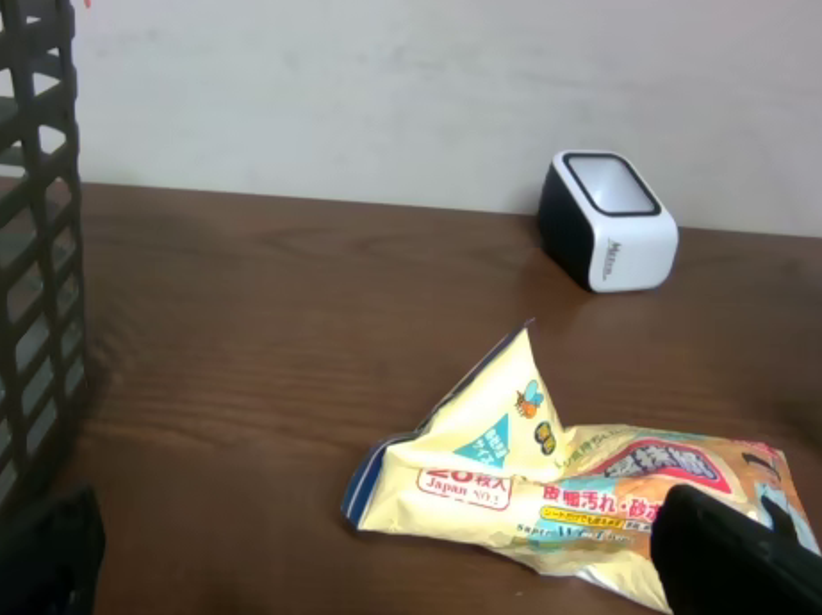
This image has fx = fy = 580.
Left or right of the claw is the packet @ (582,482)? right
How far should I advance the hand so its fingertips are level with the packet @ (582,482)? 12.1 centimeters
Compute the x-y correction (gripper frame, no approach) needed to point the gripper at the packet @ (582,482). 9.1 centimeters right; 10.3 centimeters down
